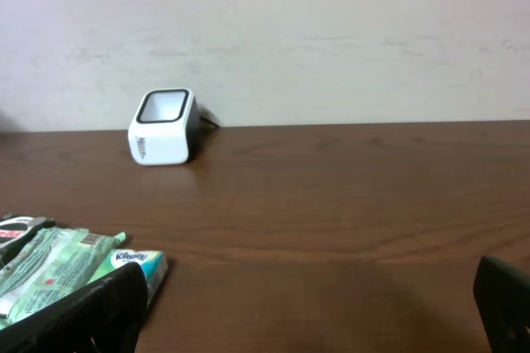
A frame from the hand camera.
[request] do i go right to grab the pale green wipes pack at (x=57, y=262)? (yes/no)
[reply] No.
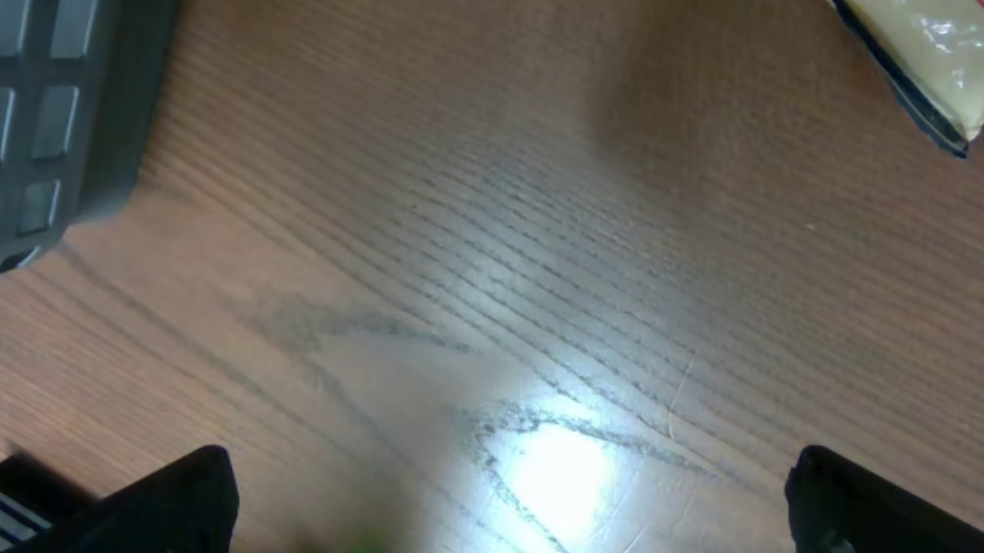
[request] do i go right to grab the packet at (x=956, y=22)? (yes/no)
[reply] Yes.
